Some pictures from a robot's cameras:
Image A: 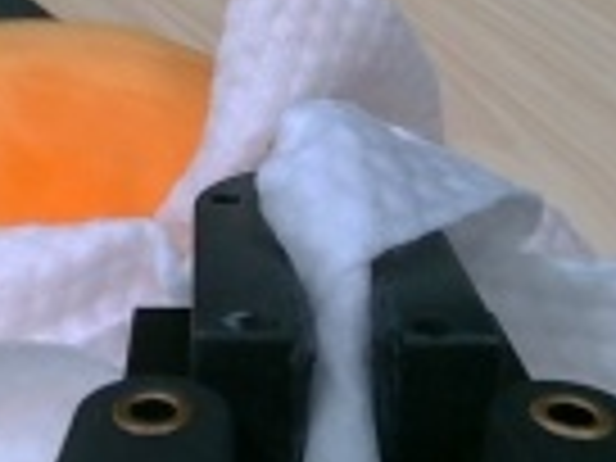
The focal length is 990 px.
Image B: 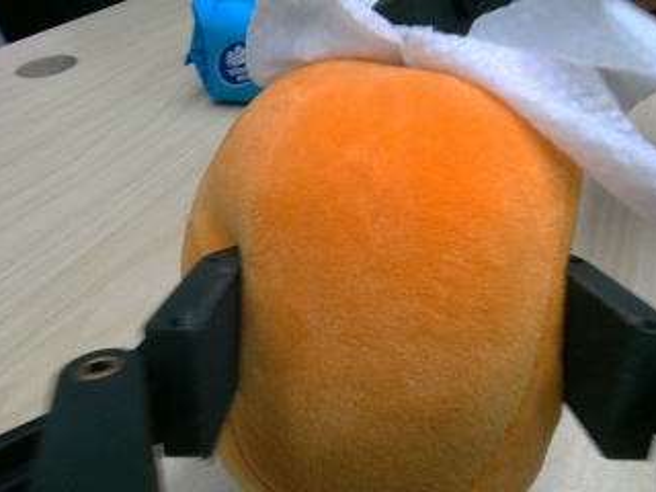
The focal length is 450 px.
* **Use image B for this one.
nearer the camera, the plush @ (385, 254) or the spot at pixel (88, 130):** the plush @ (385, 254)
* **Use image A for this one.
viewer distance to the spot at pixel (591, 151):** 10 inches
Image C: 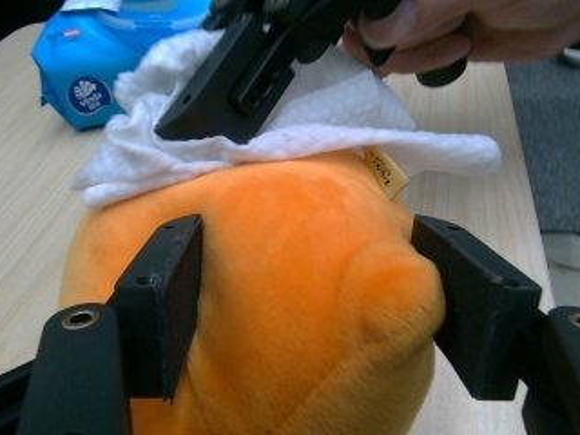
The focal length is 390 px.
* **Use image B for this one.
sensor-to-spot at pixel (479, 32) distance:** 4 inches
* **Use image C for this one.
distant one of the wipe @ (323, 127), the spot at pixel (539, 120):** the spot at pixel (539, 120)
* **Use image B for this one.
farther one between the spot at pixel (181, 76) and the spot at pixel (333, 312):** the spot at pixel (181, 76)
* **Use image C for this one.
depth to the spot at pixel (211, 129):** 4 inches
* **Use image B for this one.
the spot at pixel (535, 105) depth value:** 3 inches
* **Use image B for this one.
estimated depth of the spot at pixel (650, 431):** 3 inches
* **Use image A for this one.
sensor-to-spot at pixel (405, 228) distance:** 4 inches
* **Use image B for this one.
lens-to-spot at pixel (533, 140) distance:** 3 inches
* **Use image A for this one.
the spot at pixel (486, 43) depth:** 11 inches
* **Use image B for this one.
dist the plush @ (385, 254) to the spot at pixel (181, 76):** 14 inches
